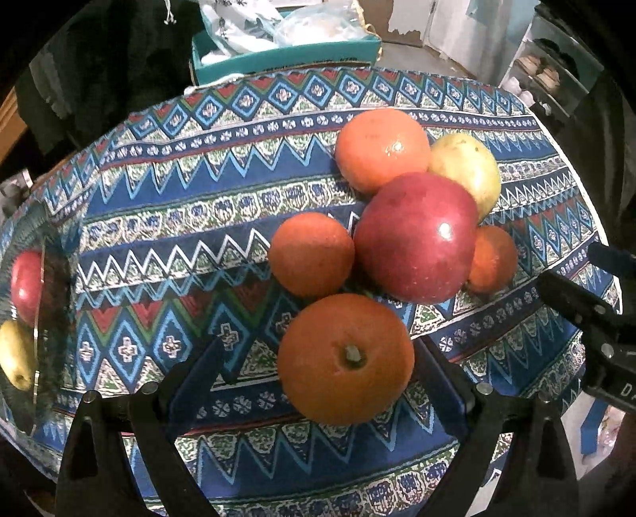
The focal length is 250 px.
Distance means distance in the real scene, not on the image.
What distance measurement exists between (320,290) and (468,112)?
29.4cm

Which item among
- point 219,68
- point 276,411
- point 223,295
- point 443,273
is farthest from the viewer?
point 219,68

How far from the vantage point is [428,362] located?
0.289 ft

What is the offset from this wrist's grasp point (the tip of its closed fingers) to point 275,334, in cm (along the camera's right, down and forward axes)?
(-2.3, 0.4, 0.7)

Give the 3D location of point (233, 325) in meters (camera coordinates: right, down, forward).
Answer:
(-0.049, 0.034, 0.135)

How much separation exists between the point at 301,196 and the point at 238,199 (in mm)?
45

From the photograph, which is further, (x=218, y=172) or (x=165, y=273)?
(x=218, y=172)

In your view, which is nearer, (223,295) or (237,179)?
(223,295)

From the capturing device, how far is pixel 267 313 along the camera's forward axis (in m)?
0.14

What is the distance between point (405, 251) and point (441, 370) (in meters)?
0.05

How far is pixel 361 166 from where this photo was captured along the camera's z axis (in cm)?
13.9

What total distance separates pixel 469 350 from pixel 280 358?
0.409 ft

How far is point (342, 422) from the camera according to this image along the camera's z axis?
8.7cm

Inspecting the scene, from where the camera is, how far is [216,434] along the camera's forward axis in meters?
0.11

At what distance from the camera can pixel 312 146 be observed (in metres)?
0.19

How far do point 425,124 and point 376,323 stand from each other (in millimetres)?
224

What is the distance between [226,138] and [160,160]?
6.2 cm

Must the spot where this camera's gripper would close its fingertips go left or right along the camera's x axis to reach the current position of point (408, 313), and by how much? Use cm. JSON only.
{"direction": "right", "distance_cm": 5.9}

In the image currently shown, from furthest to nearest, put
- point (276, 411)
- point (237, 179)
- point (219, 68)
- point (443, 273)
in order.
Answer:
point (219, 68) → point (237, 179) → point (276, 411) → point (443, 273)

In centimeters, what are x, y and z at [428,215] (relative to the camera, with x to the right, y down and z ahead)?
(4.9, -2.3, 9.7)

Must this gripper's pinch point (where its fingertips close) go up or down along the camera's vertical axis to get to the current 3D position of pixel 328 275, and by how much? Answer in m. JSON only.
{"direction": "up", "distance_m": 0.031}

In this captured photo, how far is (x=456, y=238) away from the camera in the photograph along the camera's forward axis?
9.5cm

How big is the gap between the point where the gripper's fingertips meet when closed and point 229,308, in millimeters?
53

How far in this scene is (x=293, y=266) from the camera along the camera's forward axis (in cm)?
11.7

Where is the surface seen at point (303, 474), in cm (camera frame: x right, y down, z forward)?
(-0.8, 11.7, 10.1)

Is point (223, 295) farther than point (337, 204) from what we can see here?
No

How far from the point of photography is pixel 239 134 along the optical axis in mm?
183
